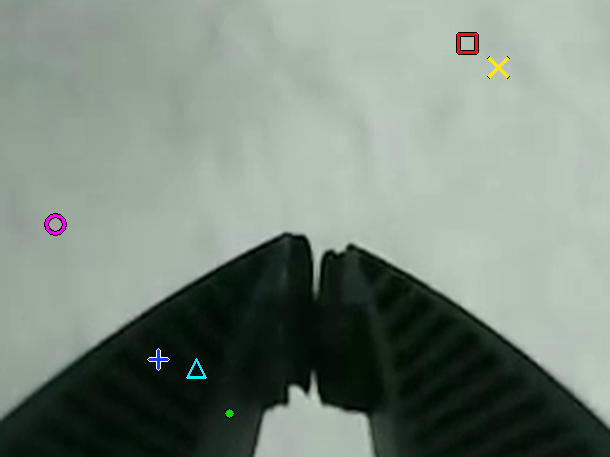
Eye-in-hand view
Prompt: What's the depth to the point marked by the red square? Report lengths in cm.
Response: 19.7cm.

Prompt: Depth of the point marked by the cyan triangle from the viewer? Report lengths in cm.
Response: 11.3cm.

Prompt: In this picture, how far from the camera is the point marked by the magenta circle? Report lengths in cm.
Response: 21.6cm.

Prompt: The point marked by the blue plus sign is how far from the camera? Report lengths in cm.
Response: 11.5cm.

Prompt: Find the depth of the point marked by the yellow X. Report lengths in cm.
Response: 19.7cm.

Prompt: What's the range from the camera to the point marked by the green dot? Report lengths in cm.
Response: 11.2cm.

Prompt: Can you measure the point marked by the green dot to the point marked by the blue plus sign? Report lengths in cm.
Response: 1.0cm.

